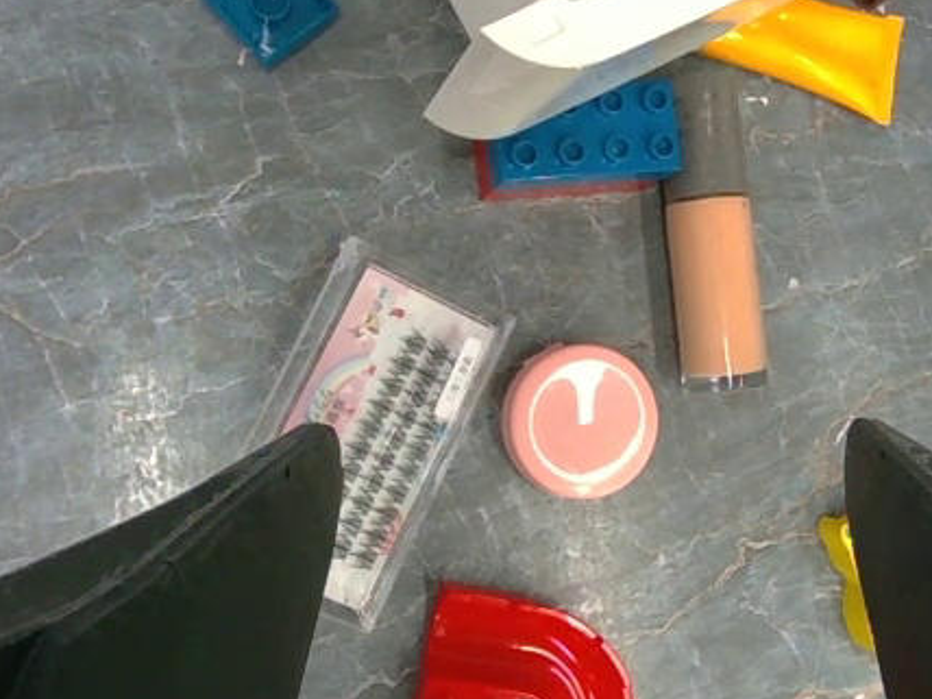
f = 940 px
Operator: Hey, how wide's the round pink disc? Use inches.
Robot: 2 in.
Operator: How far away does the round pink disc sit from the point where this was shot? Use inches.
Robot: 13 in.
